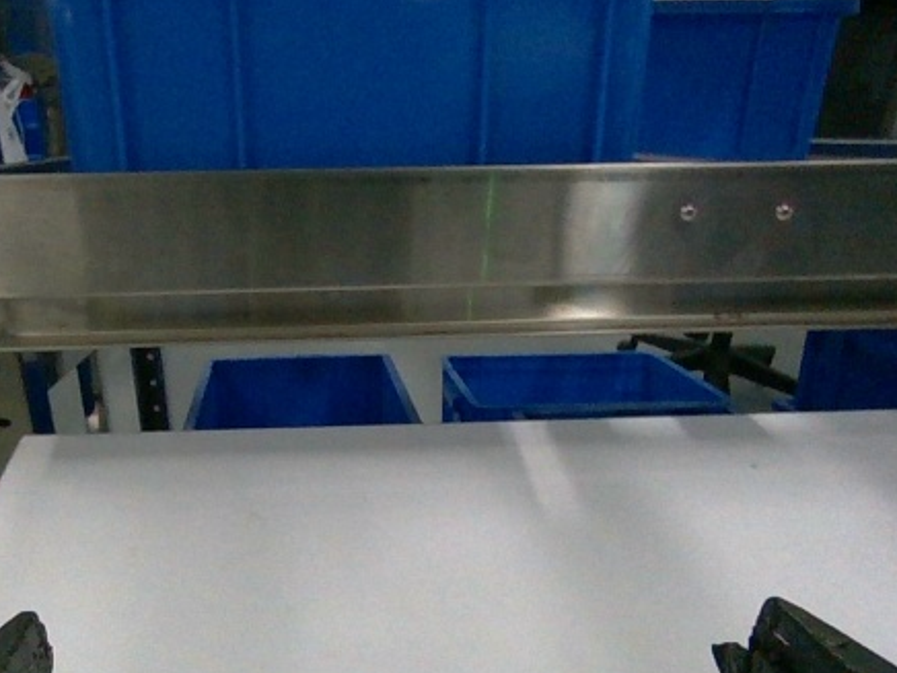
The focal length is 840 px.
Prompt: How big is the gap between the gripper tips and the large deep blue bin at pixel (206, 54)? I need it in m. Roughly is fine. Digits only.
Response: 0.43

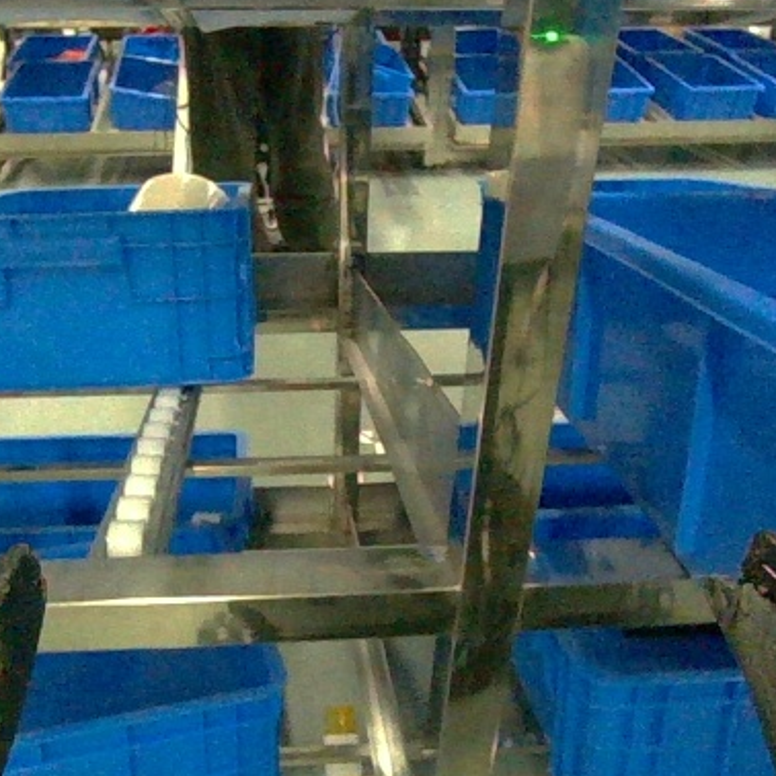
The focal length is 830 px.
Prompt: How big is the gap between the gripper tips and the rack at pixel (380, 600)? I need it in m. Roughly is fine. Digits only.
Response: 0.39

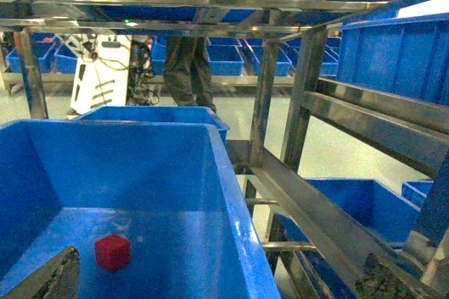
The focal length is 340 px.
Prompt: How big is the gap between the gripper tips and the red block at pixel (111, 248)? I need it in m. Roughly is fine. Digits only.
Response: 0.39

